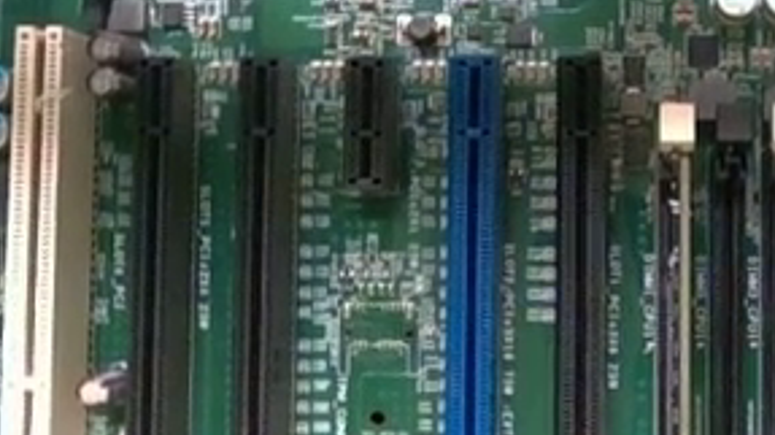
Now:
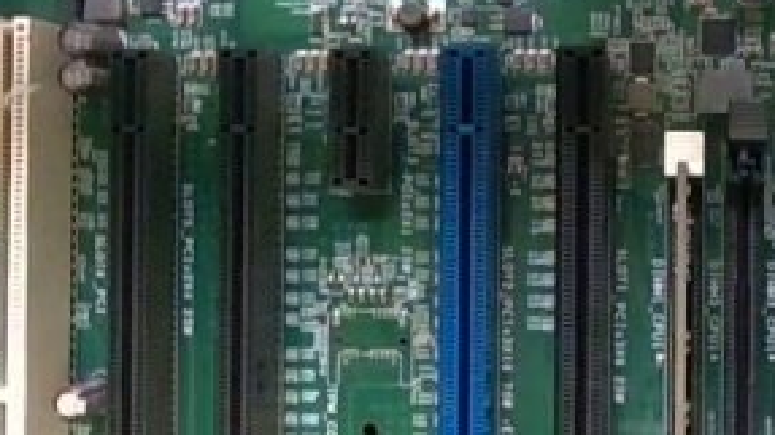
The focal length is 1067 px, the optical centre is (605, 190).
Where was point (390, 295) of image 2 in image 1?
[397, 290]
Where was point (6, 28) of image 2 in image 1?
[40, 36]
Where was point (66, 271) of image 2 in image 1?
[87, 268]
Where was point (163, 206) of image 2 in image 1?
[183, 206]
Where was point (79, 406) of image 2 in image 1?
[101, 394]
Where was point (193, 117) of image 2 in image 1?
[211, 122]
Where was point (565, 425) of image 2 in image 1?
[565, 407]
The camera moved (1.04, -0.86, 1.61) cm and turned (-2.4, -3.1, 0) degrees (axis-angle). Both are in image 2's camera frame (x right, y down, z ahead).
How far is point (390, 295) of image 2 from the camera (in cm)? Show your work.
In image 1: (397, 290)
Lens distortion: small
Corrected for the turn = (397, 290) rotated by (2.4, 3.1, 0) degrees = (457, 244)
Parallax in x = 457 - 390 = 67 px
Pixels from centre = 457 - 605 = -148 px
Depth = (focal length · move right - pixels from centre · move ahead) / parallax = (1067 · 1.04 - (-148) · 1.61) / 67 = (1109.68 - (-238.28)) / 67 = 1347.96 / 67 = 20.1 cm
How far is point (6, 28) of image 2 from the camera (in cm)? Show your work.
In image 1: (40, 36)
Lens distortion: small
Corrected for the turn = (40, 36) rotated by (2.4, 3.1, 0) degrees = (108, -5)
Parallax in x = 108 - 6 = 102 px
Pixels from centre = 108 - 605 = -497 px
Depth = (focal length · move right - pixels from centre · move ahead) / parallax = (1067 · 1.04 - (-497) · 1.61) / 102 = (1109.68 - (-800.17)) / 102 = 1909.85 / 102 = 18.7 cm
